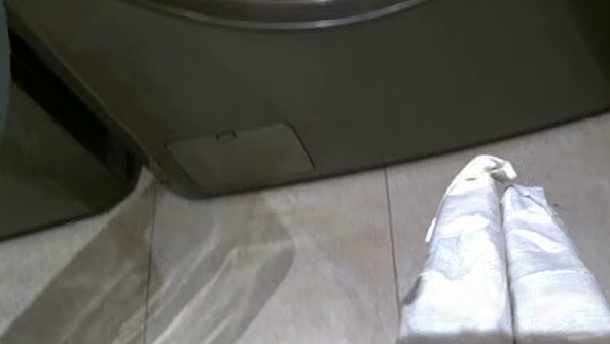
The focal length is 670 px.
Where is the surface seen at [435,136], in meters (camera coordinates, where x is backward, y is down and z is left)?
(-0.864, -0.046, -0.170)

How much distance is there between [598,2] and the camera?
2.258 feet

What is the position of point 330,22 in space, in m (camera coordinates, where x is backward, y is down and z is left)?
(-0.693, -0.148, -0.029)

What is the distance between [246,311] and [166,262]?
0.465ft

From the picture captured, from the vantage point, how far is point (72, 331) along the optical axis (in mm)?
934

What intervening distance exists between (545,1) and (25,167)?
2.124 feet

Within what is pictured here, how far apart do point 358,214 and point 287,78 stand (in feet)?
0.754

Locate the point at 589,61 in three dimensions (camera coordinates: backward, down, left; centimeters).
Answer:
(-76.5, -13.3, -33.7)

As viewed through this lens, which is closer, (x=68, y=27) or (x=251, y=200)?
(x=68, y=27)

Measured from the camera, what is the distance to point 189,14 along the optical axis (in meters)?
0.684

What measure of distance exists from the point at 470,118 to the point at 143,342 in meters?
0.504

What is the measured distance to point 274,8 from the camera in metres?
0.694

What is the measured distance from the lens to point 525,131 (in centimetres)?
86.8

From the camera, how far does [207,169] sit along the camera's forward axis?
90.0 centimetres

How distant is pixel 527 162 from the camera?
2.846 feet

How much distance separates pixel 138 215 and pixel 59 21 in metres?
0.366

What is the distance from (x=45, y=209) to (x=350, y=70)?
0.481 metres

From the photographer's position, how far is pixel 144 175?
1025mm

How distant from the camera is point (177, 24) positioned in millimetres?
692
